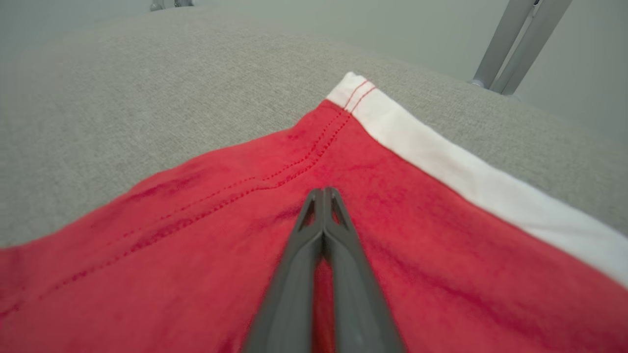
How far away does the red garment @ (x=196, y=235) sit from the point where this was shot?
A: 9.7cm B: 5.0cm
A: 9.7cm
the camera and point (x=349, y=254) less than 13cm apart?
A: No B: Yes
B: Yes
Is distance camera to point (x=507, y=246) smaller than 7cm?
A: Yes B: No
B: No
